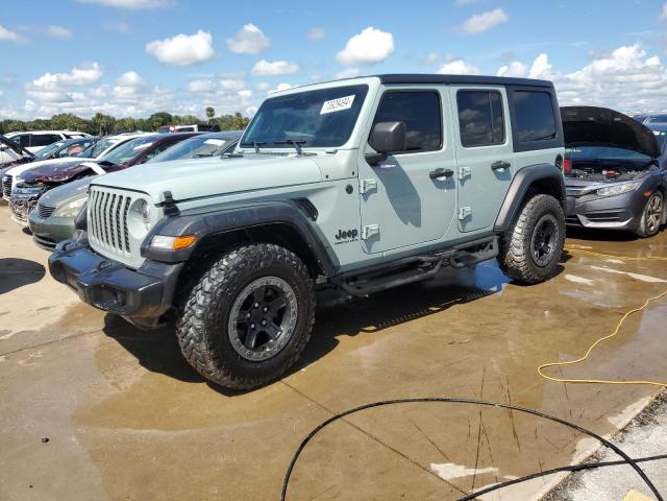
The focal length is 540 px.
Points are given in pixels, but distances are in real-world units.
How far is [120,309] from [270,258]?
91cm

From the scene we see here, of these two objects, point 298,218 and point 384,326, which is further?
point 384,326

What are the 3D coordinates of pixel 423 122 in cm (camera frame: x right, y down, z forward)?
(72, -102, 434)

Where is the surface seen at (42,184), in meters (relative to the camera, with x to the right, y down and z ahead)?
(-4.21, -0.96, 7.86)

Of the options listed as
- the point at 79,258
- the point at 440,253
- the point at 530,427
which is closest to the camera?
the point at 530,427

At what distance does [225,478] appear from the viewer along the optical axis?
104 inches

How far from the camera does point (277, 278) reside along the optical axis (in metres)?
3.43

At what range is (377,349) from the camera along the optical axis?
4.08 m

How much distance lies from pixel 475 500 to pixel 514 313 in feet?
8.50

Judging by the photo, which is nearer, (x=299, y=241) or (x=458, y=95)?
(x=299, y=241)

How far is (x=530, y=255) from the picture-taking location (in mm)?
5301

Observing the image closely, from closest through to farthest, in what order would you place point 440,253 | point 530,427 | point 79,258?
point 530,427 → point 79,258 → point 440,253

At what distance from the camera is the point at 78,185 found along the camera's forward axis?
662cm

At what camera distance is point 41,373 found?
381 centimetres

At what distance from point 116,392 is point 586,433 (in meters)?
2.82

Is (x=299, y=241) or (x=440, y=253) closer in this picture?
(x=299, y=241)

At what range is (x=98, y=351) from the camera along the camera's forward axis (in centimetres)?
416

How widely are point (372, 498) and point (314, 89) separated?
311 centimetres

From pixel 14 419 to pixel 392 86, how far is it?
10.9 ft

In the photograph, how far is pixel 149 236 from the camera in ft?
10.2

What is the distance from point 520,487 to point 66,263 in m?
3.10

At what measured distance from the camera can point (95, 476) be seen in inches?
105

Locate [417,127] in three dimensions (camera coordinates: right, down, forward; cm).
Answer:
(66, -97, 429)
